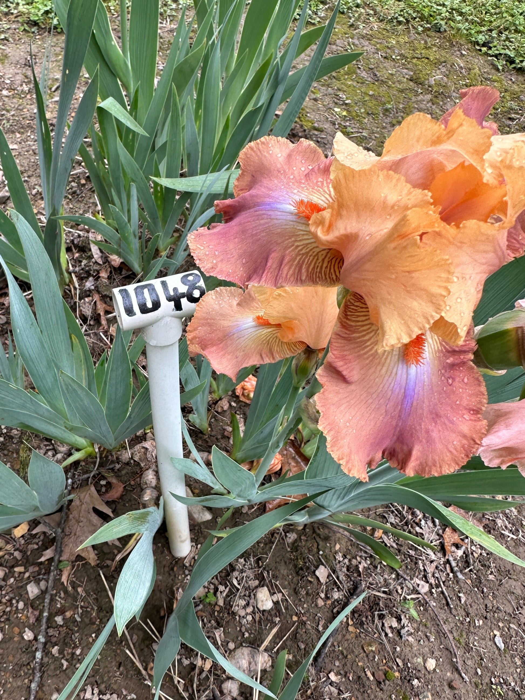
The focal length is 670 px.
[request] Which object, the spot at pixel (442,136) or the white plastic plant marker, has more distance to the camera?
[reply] the white plastic plant marker
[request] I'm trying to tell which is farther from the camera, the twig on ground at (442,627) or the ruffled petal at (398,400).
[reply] the twig on ground
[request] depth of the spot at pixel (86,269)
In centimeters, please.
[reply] approx. 84.1 cm
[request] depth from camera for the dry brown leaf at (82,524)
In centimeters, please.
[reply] approx. 61.0 cm
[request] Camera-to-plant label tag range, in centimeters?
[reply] approx. 39.9 cm
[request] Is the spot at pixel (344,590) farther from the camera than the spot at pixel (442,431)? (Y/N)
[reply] Y
